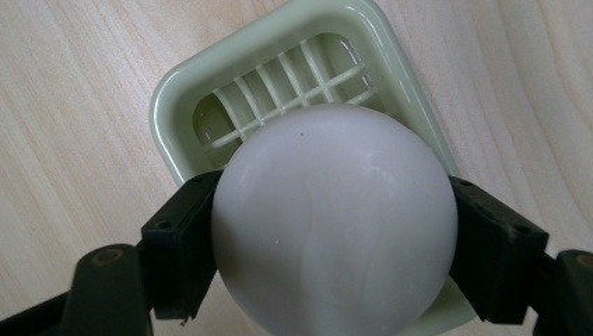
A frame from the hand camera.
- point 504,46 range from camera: 11.9cm
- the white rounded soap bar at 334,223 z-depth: 6.6cm
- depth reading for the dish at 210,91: 10.4cm
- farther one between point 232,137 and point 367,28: point 232,137
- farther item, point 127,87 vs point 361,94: point 127,87
